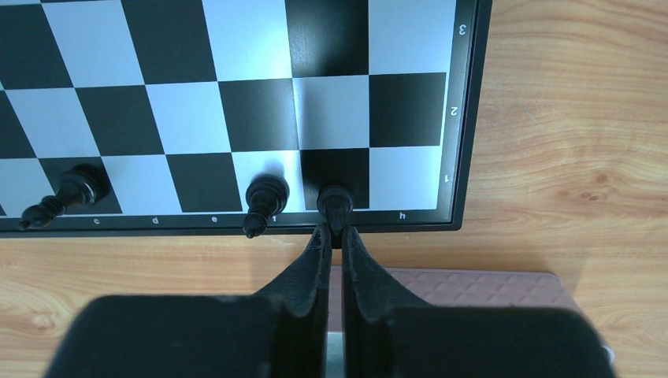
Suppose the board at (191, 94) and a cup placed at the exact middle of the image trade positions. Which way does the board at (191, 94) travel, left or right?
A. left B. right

B

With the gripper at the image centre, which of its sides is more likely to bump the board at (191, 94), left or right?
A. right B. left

B

